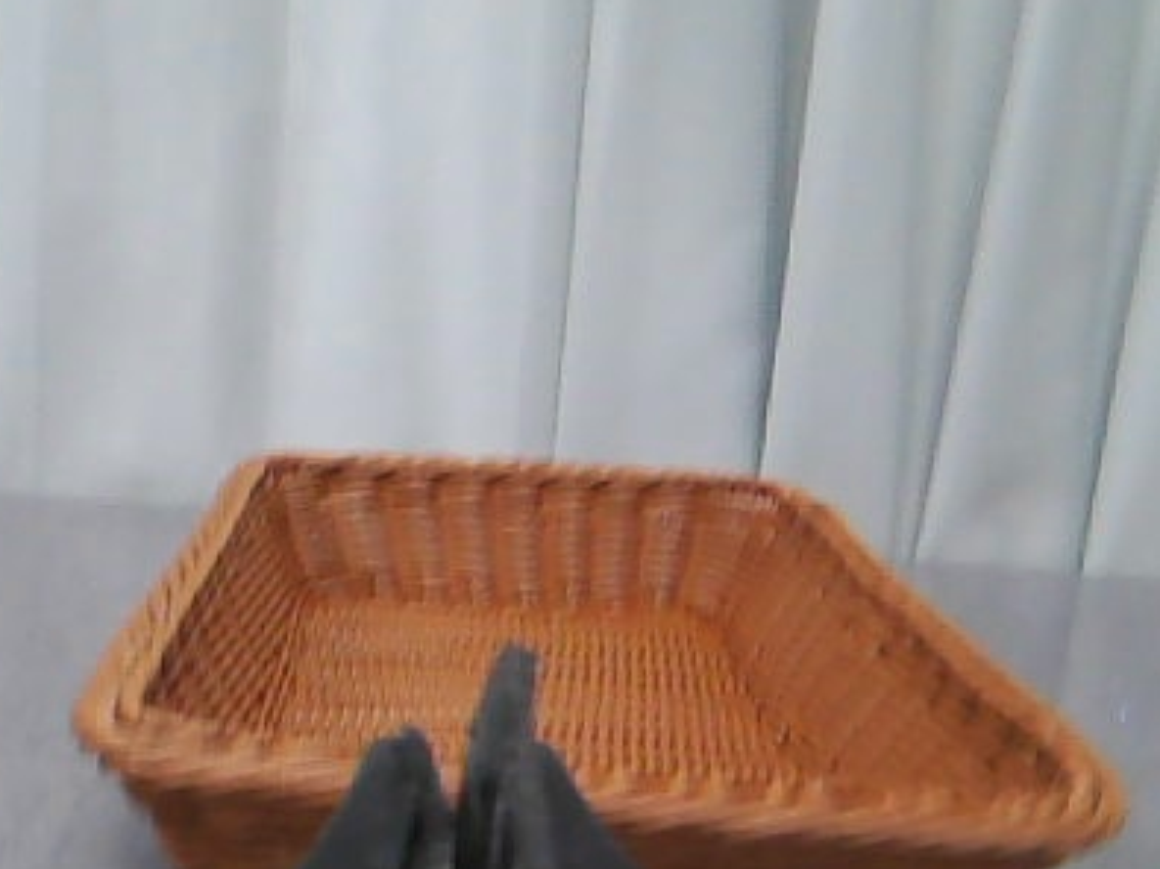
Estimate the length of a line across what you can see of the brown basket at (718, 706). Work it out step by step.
Actual size ≈ 23.9 cm
Edges: (95, 679), (1102, 765)
Size in pixels = √((1102 - 95)² + (765 - 679)²) = 1011 px
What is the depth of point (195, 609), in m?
0.429
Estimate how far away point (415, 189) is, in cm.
76.4
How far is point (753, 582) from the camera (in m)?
0.593
